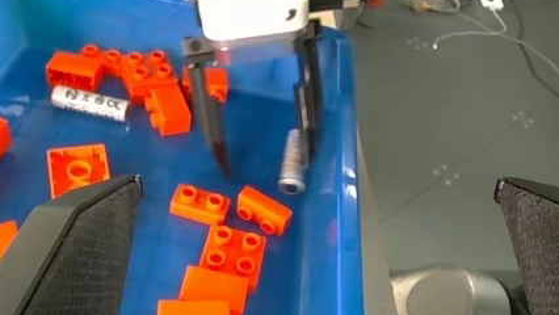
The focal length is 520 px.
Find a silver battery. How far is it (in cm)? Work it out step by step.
Position in the image: (87, 103)
Edges: (51, 94), (128, 112)
Apparent size = sqrt((128 - 51)^2 + (112 - 94)^2) = 79 px
Actual size ≈ 4.8 cm
Depth = focal length * actual size / apparent size = 520 * 4.8 / 79 = 31.6 cm
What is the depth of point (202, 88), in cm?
28.4
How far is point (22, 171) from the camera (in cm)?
28.7
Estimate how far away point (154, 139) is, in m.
0.325
